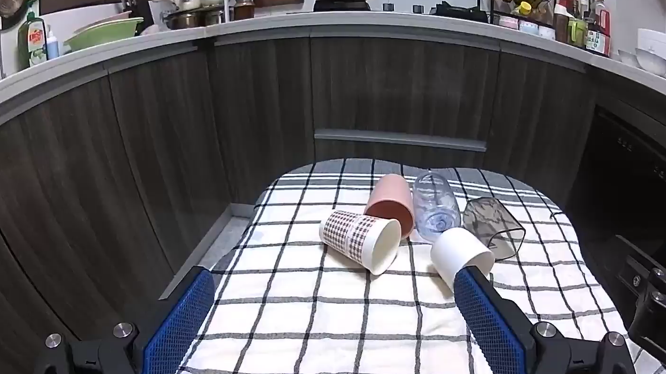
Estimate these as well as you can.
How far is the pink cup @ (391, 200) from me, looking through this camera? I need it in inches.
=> 15.3 inches
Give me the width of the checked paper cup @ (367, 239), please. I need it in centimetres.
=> 5.8 centimetres
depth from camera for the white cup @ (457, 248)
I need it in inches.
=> 12.4 inches
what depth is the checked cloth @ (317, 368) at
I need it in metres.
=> 0.246 metres
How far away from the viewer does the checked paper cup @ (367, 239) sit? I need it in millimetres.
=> 334 millimetres
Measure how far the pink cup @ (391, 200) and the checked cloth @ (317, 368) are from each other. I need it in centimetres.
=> 23.4 centimetres
